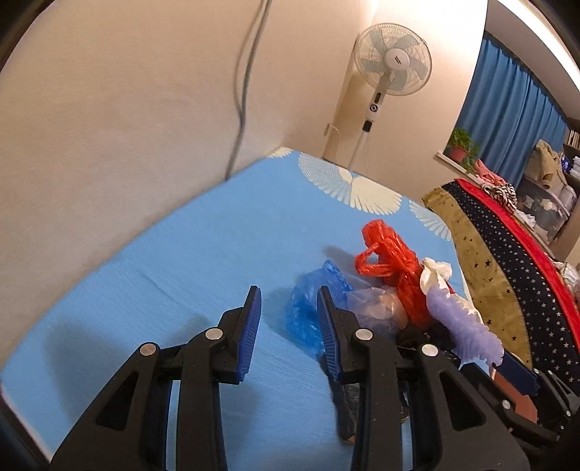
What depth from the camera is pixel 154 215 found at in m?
0.223

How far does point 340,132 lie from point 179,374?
1.556 meters

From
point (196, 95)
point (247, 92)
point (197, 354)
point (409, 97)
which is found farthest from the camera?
point (409, 97)

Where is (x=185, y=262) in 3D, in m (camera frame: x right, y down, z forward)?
(-0.101, 0.025, 0.198)

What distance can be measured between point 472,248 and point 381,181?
98.3 cm

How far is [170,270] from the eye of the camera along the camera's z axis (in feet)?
0.608

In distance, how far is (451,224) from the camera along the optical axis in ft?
2.508

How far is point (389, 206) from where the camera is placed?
462mm

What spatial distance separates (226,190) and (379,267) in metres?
0.233

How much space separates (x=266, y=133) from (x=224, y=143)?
0.156 metres

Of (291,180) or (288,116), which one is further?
(288,116)

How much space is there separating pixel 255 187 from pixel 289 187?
0.072m

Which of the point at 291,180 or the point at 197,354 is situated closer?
the point at 197,354

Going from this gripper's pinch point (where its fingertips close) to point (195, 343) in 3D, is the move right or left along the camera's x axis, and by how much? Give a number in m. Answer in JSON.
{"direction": "left", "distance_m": 0.034}

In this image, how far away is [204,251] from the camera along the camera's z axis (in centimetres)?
21.7

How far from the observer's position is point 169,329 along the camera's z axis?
5.64 inches

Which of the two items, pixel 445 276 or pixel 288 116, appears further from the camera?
pixel 288 116

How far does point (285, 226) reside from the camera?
0.965 feet

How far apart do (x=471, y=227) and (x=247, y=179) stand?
0.786m

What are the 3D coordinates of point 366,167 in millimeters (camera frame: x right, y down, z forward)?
(526, -477, 1436)

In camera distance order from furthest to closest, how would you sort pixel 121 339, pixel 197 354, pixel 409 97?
pixel 409 97 → pixel 121 339 → pixel 197 354

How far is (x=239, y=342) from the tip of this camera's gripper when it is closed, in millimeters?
59

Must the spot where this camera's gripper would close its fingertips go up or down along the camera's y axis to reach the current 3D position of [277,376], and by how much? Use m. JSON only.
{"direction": "down", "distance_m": 0.070}

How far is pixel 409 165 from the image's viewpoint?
133.5 cm

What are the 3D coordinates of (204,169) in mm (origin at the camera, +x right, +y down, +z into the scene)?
(-119, -94, 283)

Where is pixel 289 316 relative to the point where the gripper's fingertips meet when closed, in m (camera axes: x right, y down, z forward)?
(0.000, 0.029, 0.042)

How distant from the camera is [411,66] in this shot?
77.1cm
